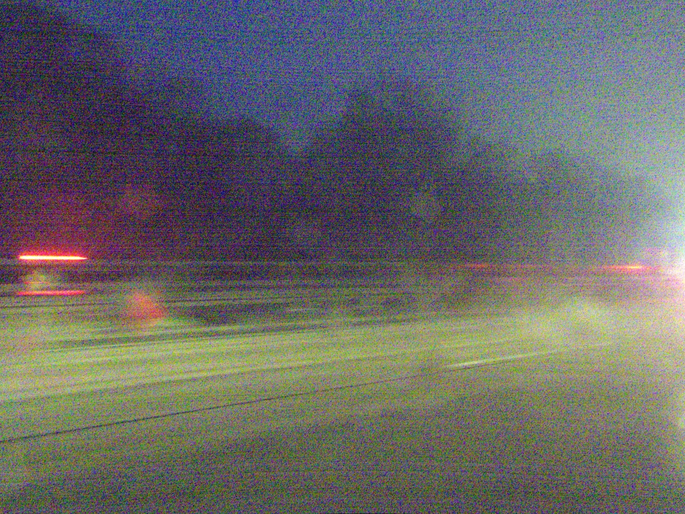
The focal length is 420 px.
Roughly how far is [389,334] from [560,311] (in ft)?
20.1

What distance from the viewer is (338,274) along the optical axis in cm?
1122

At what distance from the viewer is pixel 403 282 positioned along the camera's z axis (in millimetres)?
11906

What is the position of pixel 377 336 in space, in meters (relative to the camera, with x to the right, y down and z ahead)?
(0.66, 1.41, 7.74)

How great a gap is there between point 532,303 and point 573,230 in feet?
106

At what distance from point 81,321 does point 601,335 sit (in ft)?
32.6

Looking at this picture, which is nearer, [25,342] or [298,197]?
[25,342]

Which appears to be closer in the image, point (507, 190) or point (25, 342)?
point (25, 342)

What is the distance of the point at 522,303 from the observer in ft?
43.0

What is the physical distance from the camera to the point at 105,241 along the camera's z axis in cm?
4446

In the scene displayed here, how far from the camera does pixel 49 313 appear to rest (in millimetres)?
8347

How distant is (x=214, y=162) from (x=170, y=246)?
1965 cm

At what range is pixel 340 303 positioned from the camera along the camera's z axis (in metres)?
11.1

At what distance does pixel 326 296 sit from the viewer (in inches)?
429

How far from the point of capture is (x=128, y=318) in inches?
338

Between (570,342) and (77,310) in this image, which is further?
(77,310)

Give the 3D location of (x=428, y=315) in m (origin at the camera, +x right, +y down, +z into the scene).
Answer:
(2.10, 1.38, 10.16)

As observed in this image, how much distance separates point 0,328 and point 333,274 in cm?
666

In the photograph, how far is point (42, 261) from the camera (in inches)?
378

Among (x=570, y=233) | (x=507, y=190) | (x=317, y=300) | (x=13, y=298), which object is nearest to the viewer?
(x=13, y=298)

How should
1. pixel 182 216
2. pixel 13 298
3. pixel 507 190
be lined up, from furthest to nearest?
1. pixel 182 216
2. pixel 507 190
3. pixel 13 298

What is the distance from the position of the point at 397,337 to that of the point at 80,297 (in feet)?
20.0

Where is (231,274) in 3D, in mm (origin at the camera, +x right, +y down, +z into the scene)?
(-2534, 393, 9849)
